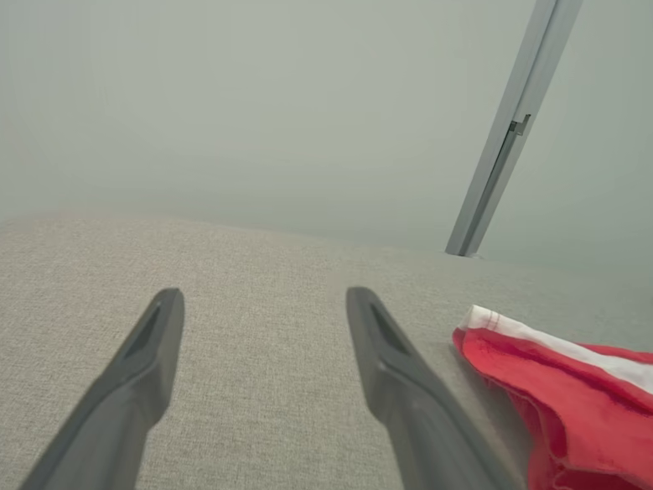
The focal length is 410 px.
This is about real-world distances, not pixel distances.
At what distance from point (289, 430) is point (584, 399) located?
178mm

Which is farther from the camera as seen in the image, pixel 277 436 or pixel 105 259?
pixel 105 259

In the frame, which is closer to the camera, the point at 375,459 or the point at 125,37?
the point at 375,459

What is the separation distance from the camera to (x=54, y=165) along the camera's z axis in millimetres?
710

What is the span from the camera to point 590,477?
0.21m

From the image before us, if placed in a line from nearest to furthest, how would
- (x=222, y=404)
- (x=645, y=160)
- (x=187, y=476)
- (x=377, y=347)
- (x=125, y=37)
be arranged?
(x=377, y=347), (x=187, y=476), (x=222, y=404), (x=125, y=37), (x=645, y=160)

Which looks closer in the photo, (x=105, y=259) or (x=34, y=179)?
(x=105, y=259)

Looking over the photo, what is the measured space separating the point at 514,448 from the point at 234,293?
219mm

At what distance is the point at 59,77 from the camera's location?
65.3 cm

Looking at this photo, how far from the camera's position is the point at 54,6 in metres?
0.61

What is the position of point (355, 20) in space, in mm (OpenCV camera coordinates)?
(42, -343, 658)

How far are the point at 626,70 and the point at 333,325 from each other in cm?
71.8

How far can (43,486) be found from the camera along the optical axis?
2.00 inches

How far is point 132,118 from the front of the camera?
2.257ft

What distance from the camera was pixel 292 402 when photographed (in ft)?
0.79

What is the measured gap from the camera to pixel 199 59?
0.66m

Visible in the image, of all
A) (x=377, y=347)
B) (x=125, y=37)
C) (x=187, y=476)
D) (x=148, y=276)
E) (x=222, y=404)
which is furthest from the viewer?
(x=125, y=37)

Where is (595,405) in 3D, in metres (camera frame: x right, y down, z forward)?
(0.159, 0.095, 0.255)

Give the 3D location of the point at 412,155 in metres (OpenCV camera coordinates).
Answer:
(0.145, -0.154, 0.750)

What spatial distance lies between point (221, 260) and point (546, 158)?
2.125ft

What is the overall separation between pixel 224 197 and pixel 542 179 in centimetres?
57.9

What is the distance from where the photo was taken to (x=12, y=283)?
0.30m

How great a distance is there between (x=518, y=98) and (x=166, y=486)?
0.77 m
